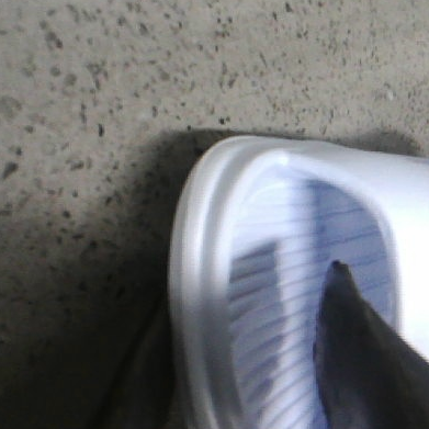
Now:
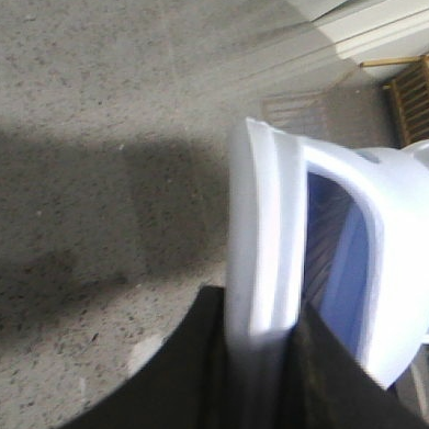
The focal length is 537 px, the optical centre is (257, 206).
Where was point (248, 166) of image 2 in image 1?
moved
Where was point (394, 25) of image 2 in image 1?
out of view
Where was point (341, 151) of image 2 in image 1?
moved
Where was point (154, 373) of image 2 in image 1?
on the gripper
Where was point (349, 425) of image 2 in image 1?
on the gripper
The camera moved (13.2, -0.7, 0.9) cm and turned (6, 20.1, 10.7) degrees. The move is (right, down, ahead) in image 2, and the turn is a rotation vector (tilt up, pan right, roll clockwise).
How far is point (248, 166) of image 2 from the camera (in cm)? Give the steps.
In image 1: it moved, so can't triangulate
Depth ≈ 11.7 cm
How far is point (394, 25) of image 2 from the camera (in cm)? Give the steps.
In image 1: out of view, so can't triangulate
Depth ≈ 110.0 cm
